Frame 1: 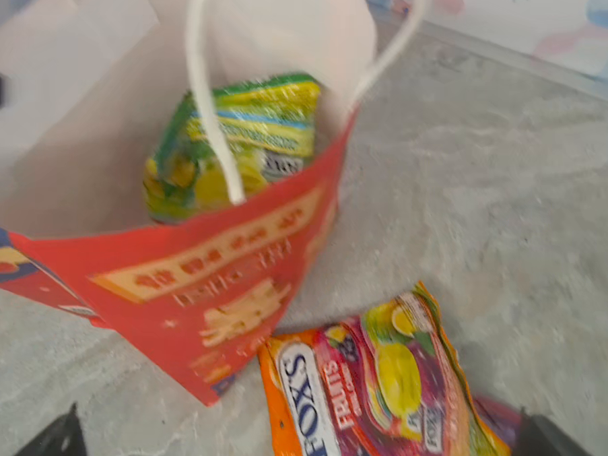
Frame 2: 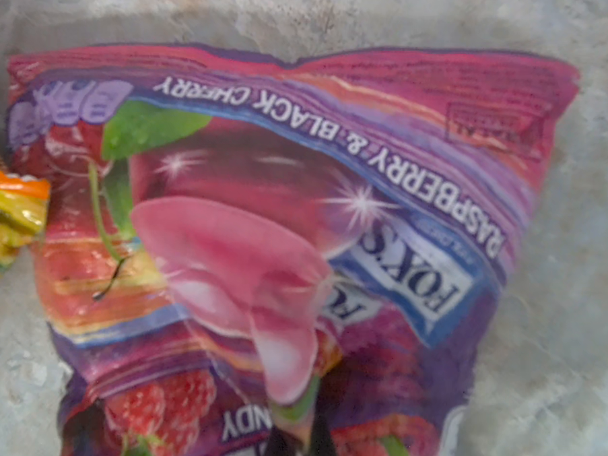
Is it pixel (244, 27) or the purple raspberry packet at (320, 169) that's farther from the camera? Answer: Pixel (244, 27).
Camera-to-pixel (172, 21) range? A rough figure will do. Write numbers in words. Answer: Twelve centimetres.
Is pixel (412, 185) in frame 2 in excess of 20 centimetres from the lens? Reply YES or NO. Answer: NO.
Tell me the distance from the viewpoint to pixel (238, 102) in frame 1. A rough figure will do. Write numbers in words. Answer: Twenty-eight centimetres.
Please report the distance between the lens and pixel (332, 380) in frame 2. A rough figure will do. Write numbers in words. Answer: Nine centimetres.
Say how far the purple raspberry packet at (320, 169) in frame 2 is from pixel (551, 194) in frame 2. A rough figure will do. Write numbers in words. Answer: Six centimetres.
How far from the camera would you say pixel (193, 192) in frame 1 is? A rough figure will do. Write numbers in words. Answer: Twenty-nine centimetres.
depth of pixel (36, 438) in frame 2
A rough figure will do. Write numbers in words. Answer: Fifteen centimetres.
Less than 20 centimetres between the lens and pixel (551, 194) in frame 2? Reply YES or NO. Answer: YES.
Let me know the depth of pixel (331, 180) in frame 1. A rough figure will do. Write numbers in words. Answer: Twenty centimetres.
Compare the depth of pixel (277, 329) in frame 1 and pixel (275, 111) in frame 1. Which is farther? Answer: Pixel (277, 329) in frame 1.
